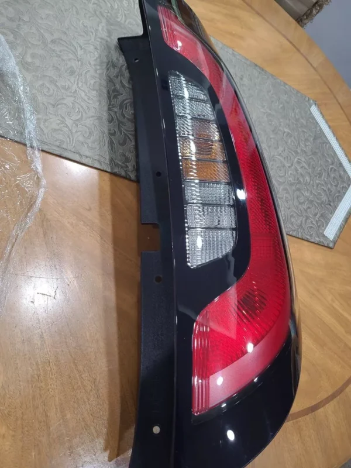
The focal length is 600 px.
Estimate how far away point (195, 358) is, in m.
0.63
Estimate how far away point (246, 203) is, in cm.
71.6
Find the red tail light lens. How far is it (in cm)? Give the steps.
Location: (267, 275)
Endpoints: (167, 9), (246, 383)
Size in pixels = √((246 − 167)² + (383 − 9)²) = 382 px
Physical size ≈ 42.9 cm
Distance from the camera = focal length × physical size ÷ size in pixels = 600 × 42.9 ÷ 382 = 67.4 cm
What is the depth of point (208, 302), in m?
0.65
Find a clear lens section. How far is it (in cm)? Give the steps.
Location: (203, 174)
Endpoints: (189, 81), (215, 258)
Size in pixels = √((215 − 189)² + (258 − 81)²) = 179 px
Physical size ≈ 21.5 cm
Distance from the camera = focal length × physical size ÷ size in pixels = 600 × 21.5 ÷ 179 = 72.1 cm
